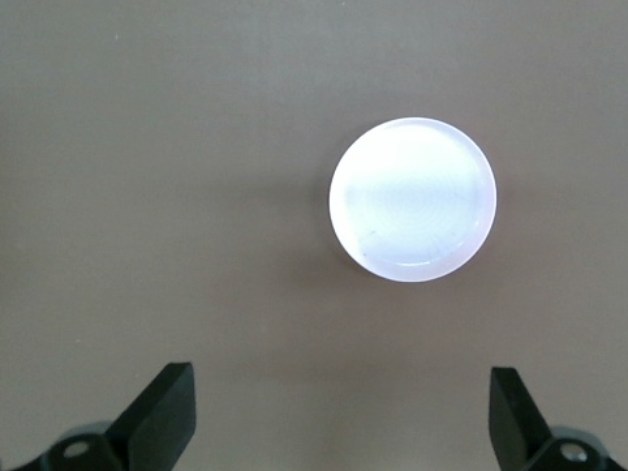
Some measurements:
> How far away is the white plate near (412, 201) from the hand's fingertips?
0.415 m
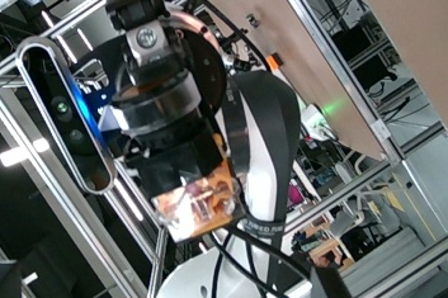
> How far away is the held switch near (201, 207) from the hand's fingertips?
0.063 m
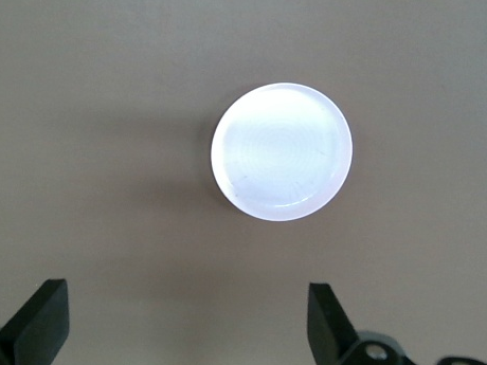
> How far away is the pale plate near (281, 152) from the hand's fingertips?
0.399 m
